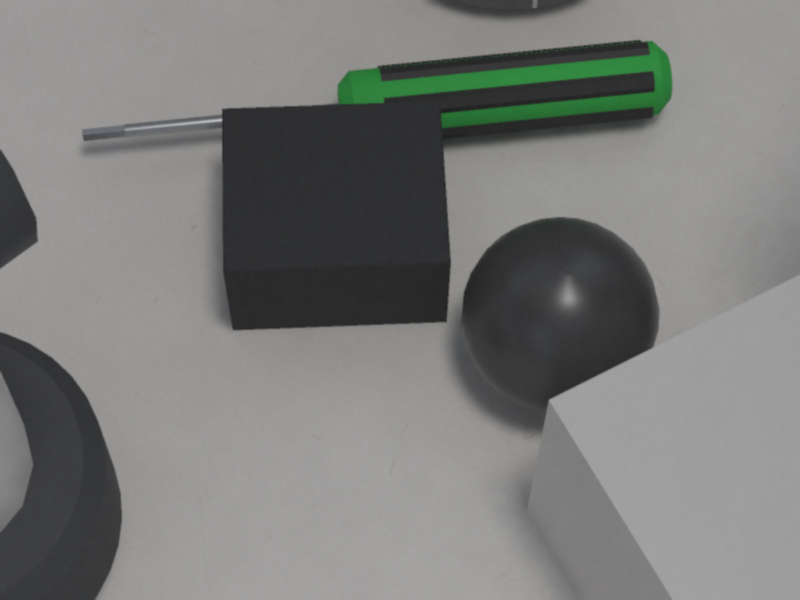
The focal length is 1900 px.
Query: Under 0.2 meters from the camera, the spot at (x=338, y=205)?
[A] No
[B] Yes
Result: A
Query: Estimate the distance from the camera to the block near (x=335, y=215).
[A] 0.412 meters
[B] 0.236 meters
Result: A
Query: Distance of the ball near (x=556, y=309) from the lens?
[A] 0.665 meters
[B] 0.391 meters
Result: B
